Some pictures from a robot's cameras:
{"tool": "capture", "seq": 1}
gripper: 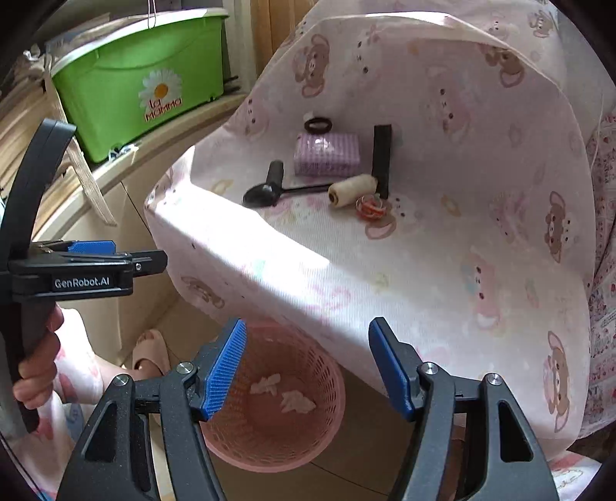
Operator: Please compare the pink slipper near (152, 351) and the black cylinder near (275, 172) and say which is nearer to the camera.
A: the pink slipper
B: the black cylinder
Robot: B
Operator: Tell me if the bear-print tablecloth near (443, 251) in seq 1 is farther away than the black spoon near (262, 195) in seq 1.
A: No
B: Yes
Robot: A
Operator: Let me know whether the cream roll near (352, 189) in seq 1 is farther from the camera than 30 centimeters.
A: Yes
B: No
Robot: B
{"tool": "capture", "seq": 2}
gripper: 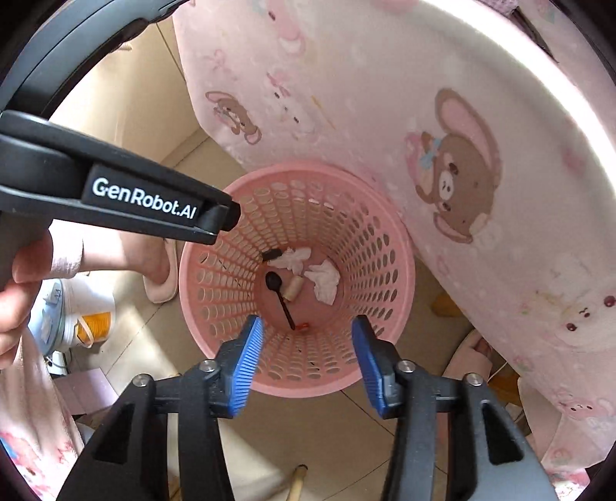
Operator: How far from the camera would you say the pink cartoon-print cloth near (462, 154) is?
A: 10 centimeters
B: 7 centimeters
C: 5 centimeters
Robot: B
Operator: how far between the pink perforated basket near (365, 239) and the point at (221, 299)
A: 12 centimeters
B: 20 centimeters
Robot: B
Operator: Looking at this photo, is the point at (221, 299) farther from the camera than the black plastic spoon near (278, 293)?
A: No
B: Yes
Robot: A
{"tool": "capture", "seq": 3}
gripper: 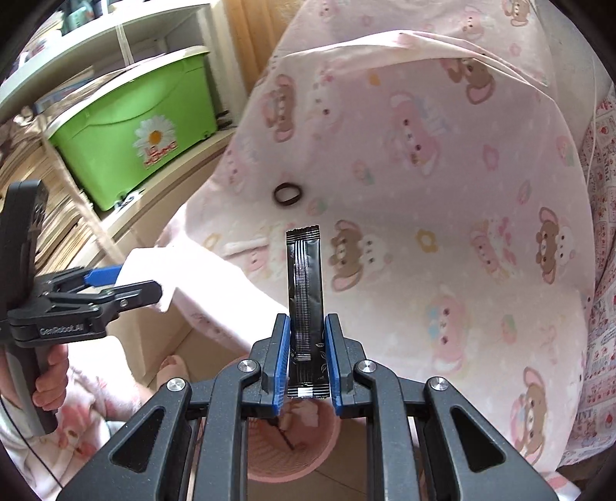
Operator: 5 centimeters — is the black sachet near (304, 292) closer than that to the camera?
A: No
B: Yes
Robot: A
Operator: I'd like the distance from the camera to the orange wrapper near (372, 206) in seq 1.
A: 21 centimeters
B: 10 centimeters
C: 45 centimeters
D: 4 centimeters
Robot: A
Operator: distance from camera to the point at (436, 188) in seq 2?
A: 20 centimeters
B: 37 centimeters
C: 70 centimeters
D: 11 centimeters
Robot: D
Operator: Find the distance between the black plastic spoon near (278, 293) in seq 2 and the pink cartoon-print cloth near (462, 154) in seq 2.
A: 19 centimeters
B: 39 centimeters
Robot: B
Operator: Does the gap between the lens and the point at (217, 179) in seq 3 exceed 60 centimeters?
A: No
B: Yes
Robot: A
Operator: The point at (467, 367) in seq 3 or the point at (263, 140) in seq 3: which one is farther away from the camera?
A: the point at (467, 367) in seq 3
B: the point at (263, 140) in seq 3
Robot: B
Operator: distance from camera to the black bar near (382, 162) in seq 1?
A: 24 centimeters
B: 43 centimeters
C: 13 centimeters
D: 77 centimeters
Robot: A
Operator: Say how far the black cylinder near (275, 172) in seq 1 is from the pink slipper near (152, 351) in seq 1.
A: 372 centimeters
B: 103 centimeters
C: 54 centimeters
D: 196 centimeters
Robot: C
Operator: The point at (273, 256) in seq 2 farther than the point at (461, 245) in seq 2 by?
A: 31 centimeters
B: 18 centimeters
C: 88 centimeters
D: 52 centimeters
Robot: A
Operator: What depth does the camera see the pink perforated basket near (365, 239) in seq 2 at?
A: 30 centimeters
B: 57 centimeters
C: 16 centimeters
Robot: A
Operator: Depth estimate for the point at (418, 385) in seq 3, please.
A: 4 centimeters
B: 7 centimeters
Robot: B
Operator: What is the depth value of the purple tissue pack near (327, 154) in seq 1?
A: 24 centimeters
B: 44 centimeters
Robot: A
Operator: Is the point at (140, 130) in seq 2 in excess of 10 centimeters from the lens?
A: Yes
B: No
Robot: A
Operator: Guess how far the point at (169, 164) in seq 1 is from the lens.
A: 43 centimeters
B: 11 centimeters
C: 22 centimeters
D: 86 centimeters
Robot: A
